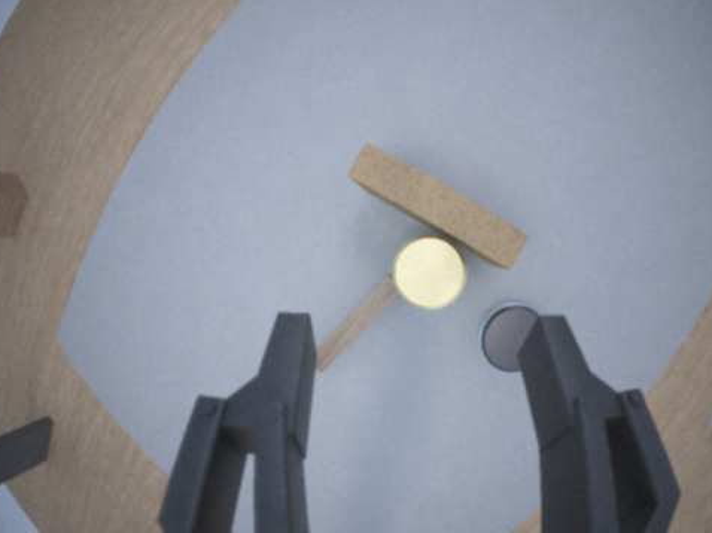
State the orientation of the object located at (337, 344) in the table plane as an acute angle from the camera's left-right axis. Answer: Approximately 47°.
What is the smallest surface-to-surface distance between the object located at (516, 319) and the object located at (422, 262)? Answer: Approximately 5.7 centimetres.
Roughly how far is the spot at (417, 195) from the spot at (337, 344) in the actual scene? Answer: Approximately 22.7 centimetres.
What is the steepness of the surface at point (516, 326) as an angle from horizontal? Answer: Approximately 0°.
